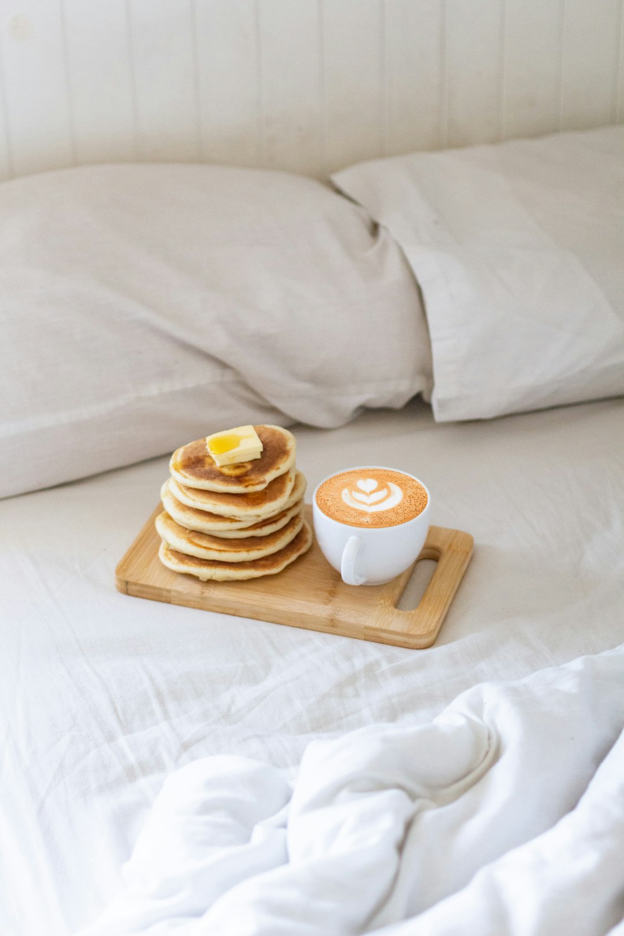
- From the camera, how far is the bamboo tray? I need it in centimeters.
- 118.3cm
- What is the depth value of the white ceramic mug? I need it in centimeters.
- 114.2cm
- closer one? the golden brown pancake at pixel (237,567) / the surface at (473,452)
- the golden brown pancake at pixel (237,567)
